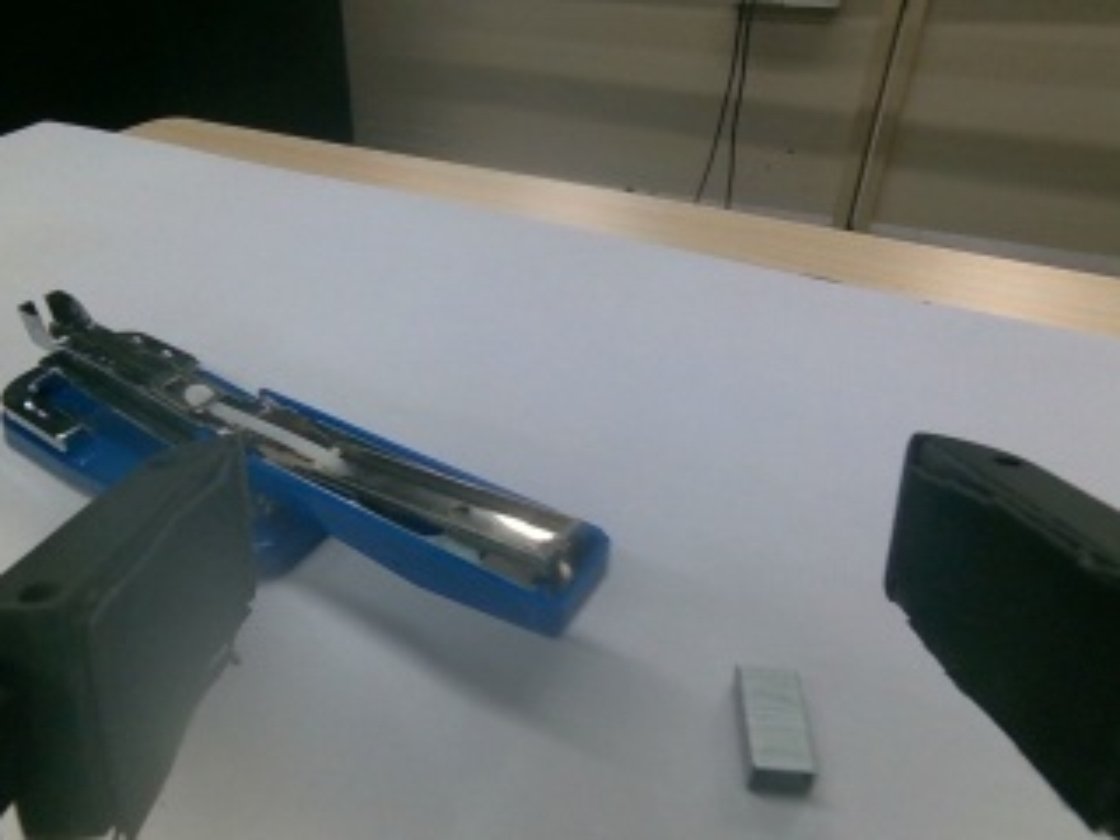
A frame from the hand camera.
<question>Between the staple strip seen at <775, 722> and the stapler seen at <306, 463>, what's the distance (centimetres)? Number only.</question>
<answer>12.2</answer>
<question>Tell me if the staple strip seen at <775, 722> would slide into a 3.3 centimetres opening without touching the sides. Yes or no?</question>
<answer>yes</answer>
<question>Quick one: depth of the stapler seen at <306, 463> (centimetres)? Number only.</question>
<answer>19.0</answer>
